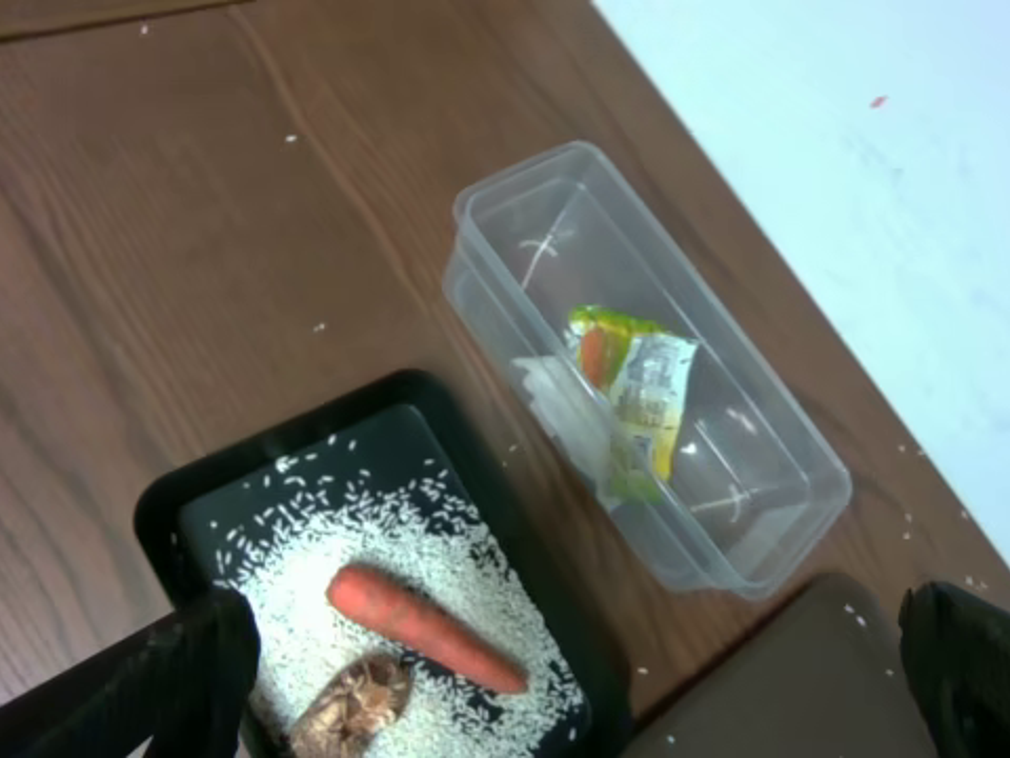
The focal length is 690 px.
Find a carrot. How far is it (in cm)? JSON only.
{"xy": [377, 603], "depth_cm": 39.2}
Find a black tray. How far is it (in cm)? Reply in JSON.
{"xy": [405, 411], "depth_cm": 46.7}
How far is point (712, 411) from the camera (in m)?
0.541
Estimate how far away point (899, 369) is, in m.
0.644
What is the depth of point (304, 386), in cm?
45.1
